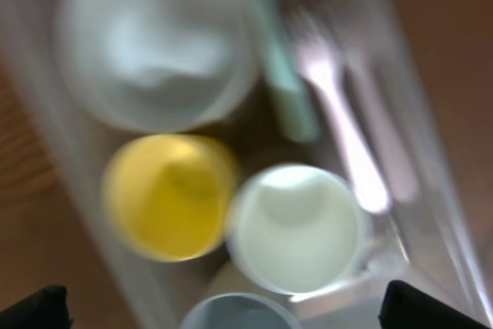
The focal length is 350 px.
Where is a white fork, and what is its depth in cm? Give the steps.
Pixel: (317, 52)
Opposite edges: (302, 12), (371, 212)
Size in the image = √((371 − 302)² + (212 − 12)²) = 212 px
True size ≈ 16.2 cm
Depth = focal length × true size ÷ size in the image = 350 × 16.2 ÷ 212 = 26.7 cm
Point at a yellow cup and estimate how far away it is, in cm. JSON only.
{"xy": [169, 183], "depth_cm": 26.9}
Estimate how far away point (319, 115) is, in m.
0.26
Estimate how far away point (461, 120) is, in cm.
24.8
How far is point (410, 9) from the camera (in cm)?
24.0
